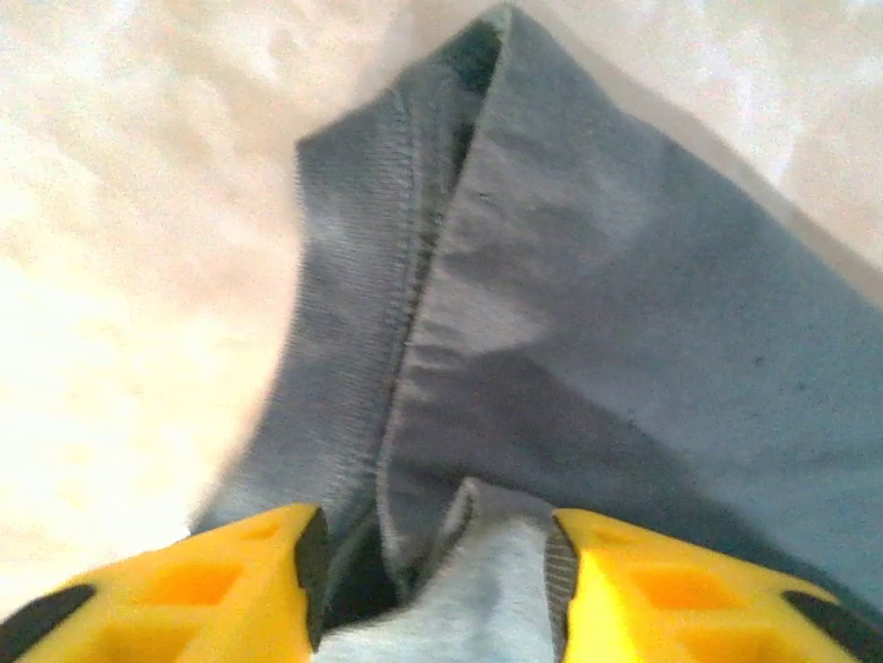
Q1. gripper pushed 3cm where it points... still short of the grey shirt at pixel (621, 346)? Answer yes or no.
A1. yes

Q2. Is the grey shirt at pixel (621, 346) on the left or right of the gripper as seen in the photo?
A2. right

